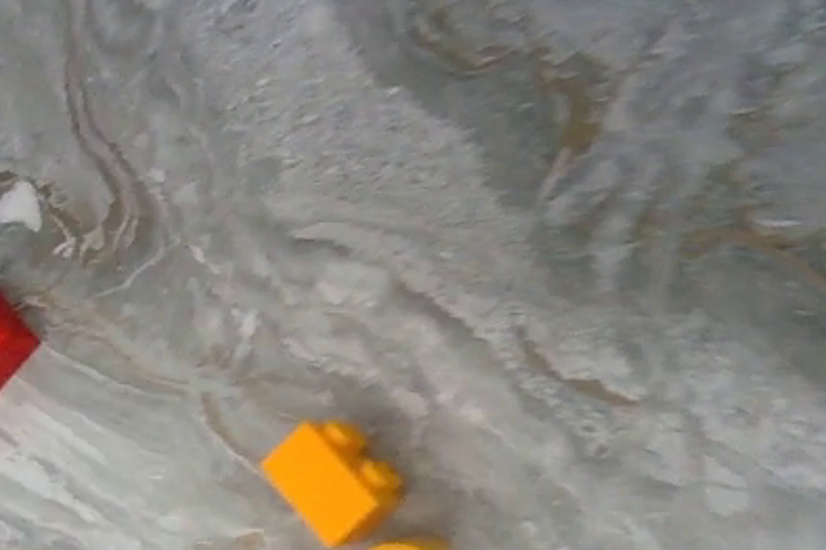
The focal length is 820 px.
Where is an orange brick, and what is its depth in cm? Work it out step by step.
Position in the image: (332, 479)
Edges: (292, 433), (374, 523)
Apparent size = sqrt((374 - 292)^2 + (523 - 433)^2) = 122 px
True size ≈ 3.4 cm
Depth = focal length * true size / apparent size = 820 * 3.4 / 122 = 22.9 cm
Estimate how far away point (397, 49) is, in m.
0.267
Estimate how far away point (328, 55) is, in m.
0.274
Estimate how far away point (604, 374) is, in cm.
23.7
